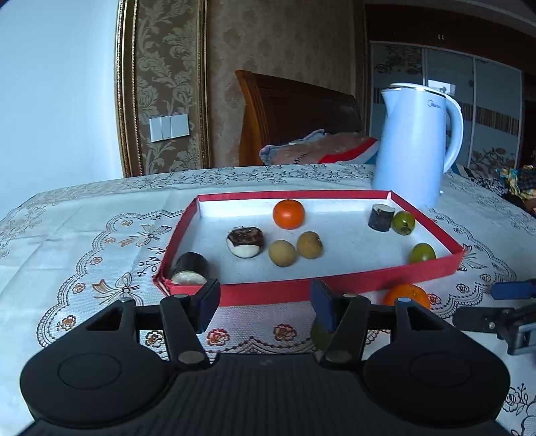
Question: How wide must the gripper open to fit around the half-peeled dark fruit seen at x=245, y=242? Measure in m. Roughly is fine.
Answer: It measures about 0.04 meters.

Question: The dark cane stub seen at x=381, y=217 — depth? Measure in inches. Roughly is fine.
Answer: I'd say 13 inches.

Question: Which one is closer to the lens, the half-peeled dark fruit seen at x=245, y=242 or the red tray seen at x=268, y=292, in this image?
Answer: The red tray is closer.

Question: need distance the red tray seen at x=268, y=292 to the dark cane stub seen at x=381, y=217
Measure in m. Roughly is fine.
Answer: The distance is about 0.21 meters.

